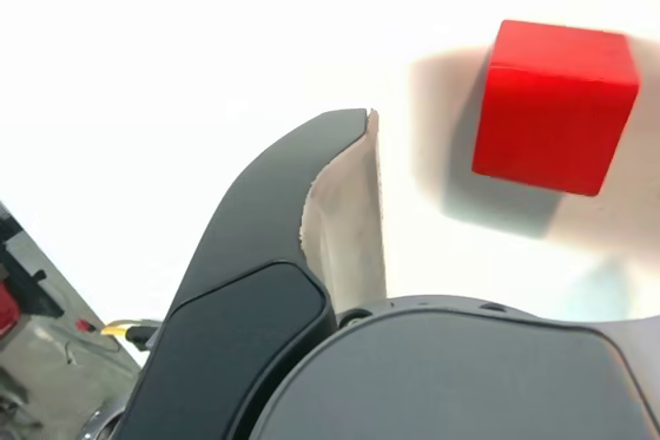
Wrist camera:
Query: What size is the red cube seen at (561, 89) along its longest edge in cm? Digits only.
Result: 5.1
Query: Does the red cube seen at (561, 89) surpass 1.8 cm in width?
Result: yes
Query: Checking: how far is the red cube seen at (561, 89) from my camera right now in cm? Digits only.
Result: 11.9
